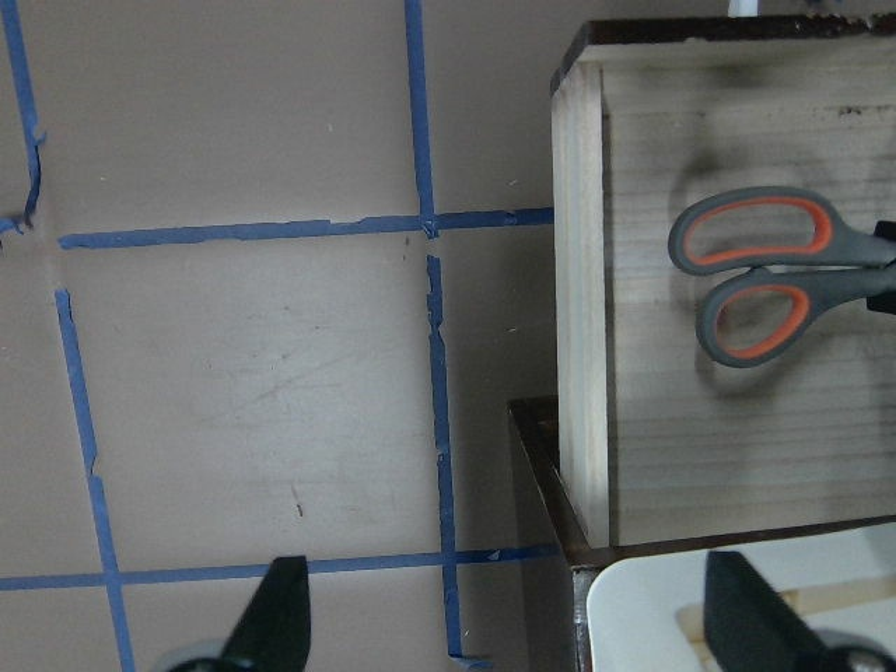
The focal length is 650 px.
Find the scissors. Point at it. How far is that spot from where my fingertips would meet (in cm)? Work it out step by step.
Where the fingertips would meet: pixel (502, 571), depth ≈ 16.0 cm
Scissors: pixel (814, 293), depth ≈ 29.5 cm
Forward = object depth - fingertip depth = 29.5 - 16.0 = 13.5 cm
Right of the fingertips ≈ 15.2 cm
Down from the fingertips ≈ -7.8 cm
Total distance = sqrt(forward^2 + right^2 + down^2) = sqrt(13.5^2 + 15.2^2 + (-7.8)^2) = 21.8 cm
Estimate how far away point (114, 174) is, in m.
0.407
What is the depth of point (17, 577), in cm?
46.1
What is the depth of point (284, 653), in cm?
12.6
